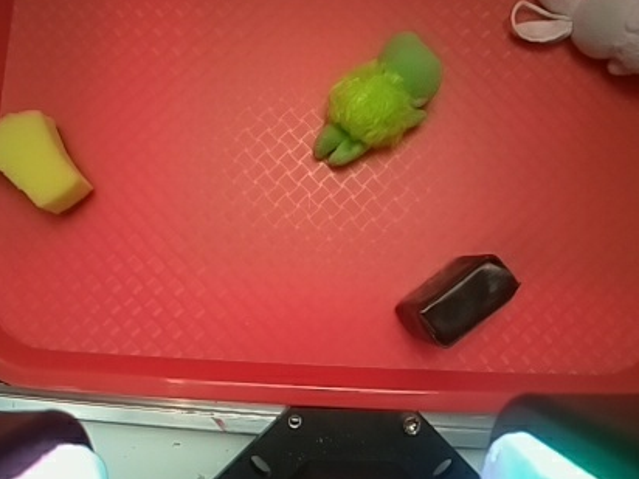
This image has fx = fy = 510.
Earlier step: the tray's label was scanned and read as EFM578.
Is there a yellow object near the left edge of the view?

Yes, there is.

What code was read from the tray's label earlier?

The tray's label was read as EFM578.

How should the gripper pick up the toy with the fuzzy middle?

Close the fingers gently across its fuzzy middle and lift it slowly so it isn't squashed or dropped.

Is it the surface at [211, 75] or the point at [459, 298] that's farther from the camera?

It's the surface at [211, 75].

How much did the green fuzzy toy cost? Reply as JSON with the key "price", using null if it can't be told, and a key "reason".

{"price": null, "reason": "The photo doesn't show what the toy cost."}

Less than 200 millimeters between the lens and the surface at [622, 292]? Reply YES or NO.

NO

